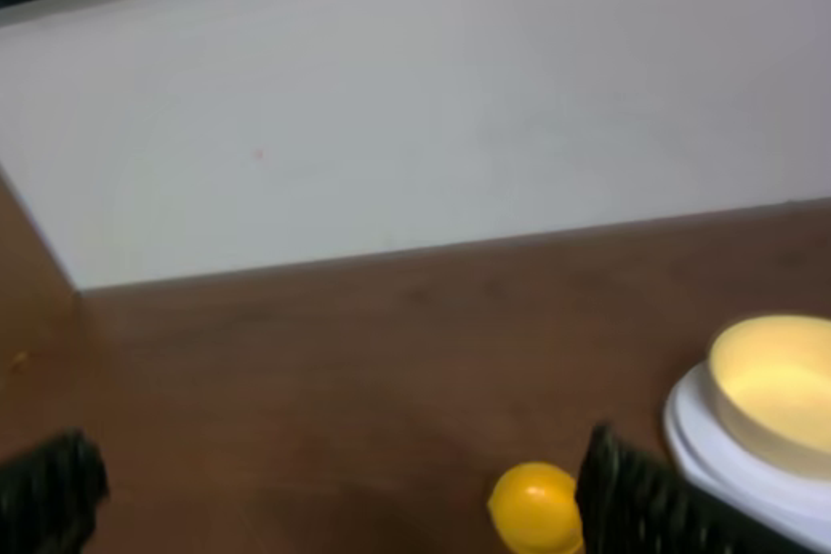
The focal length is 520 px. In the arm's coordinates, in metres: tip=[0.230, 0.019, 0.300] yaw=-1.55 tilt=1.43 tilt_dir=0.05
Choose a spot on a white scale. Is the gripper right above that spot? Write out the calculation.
White scale: pixel (799, 505)
Going straight down, the gripper lands: below the picture
Gap right in the picture ≈ 0.237 m
Gap up in the picture ≈ 0.127 m
Picture right, in the arm's axes = (cos(yaw), sin(yaw)) = (cos(-1.55), sin(-1.55)) = (0.021, -1.000)
Picture up, in the arm's axes = (-sin(yaw), cos(yaw)) = (1.000, 0.021)
Move = gap right × picture right + gap up × picture up = 0.237 × (0.021, -1.000) + 0.127 × (1.000, 0.021) = (0.132, -0.234) m
New position = tip + move = (0.230, 0.019) + (0.132, -0.234) = (0.362, -0.215) m
Length of the move = √(0.132² + (-0.234)²) = 0.269 m
Lined up (within 0.02 m)? 0.269 ≥ 0.02, so no
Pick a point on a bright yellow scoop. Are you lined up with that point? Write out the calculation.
Bright yellow scoop: pixel (533, 508)
Going straight down, the gripper lands: below the picture
Gap right in the picture ≈ 0.080 m
Gap up in the picture ≈ 0.149 m
Picture right, in the arm's axes = (cos(yaw), sin(yaw)) = (cos(-1.55), sin(-1.55)) = (0.021, -1.000)
Picture up, in the arm's axes = (-sin(yaw), cos(yaw)) = (1.000, 0.021)
Move = gap right × picture right + gap up × picture up = 0.080 × (0.021, -1.000) + 0.149 × (1.000, 0.021) = (0.151, -0.077) m
New position = tip + move = (0.230, 0.019) + (0.151, -0.077) = (0.381, -0.058) m
Length of the move = √(0.151² + (-0.077)²) = 0.169 m
Lined up (within 0.02 m)? 0.169 ≥ 0.02, so no
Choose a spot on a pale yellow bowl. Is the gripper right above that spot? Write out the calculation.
Pale yellow bowl: pixel (778, 356)
Going straight down, the gripper lands: below the picture
Gap right in the picture ≈ 0.279 m
Gap up in the picture ≈ 0.223 m
Picture right, in the arm's axes = (cos(yaw), sin(yaw)) = (cos(-1.55), sin(-1.55)) = (0.021, -1.000)
Picture up, in the arm's axes = (-sin(yaw), cos(yaw)) = (1.000, 0.021)
Move = gap right × picture right + gap up × picture up = 0.279 × (0.021, -1.000) + 0.223 × (1.000, 0.021) = (0.229, -0.274) m
New position = tip + move = (0.230, 0.019) + (0.229, -0.274) = (0.459, -0.255) m
Length of the move = √(0.229² + (-0.274)²) = 0.357 m
Lined up (within 0.02 m)? 0.357 ≥ 0.02, so no
